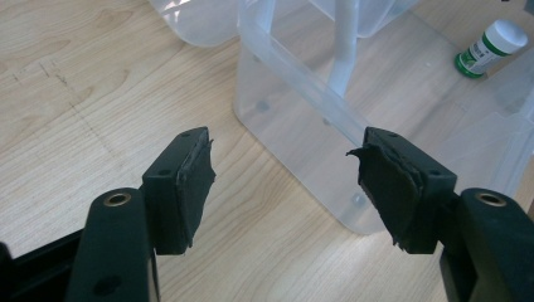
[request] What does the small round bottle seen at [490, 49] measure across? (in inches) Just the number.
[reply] 1.3
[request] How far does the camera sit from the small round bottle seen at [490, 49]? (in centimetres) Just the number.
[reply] 30.2
